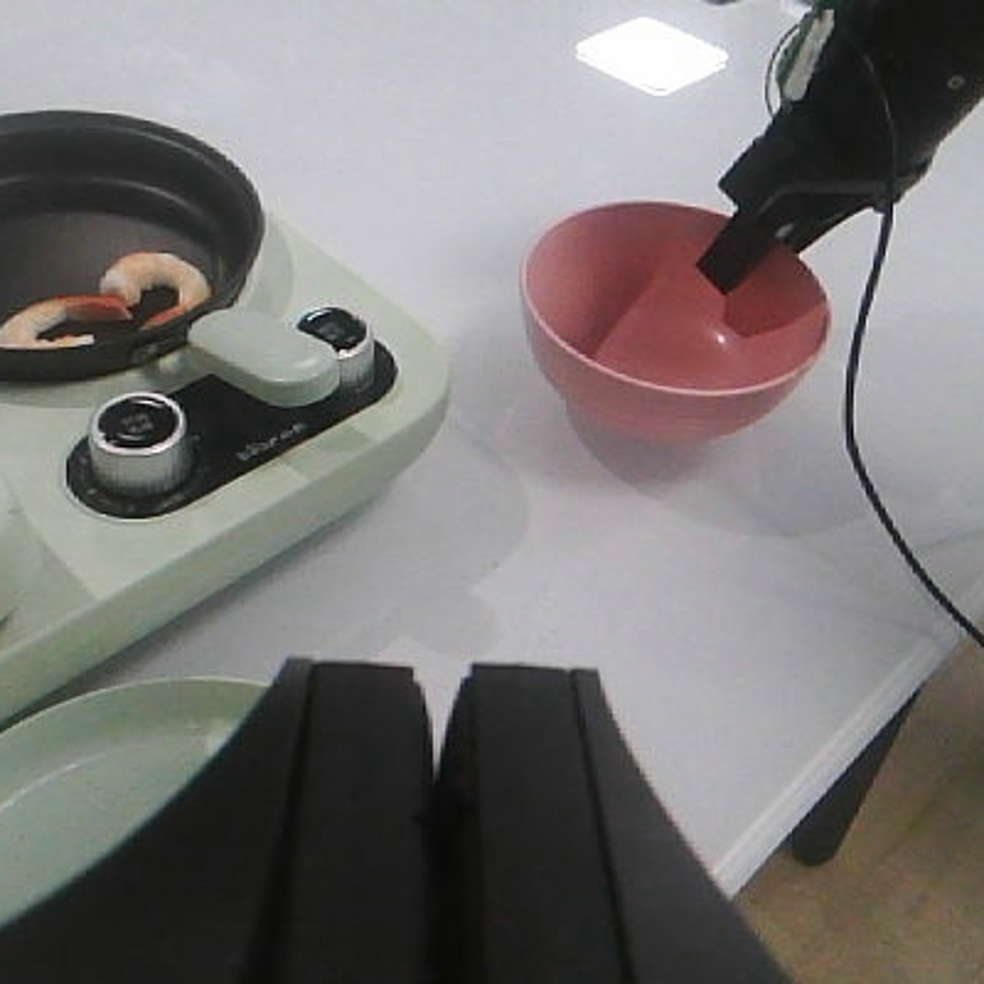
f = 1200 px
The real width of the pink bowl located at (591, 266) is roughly 13.2 cm.
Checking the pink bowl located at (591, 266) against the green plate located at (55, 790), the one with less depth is the green plate.
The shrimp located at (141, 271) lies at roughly 49.3 cm from the camera.
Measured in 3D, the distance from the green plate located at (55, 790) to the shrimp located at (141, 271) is 21.1 cm.
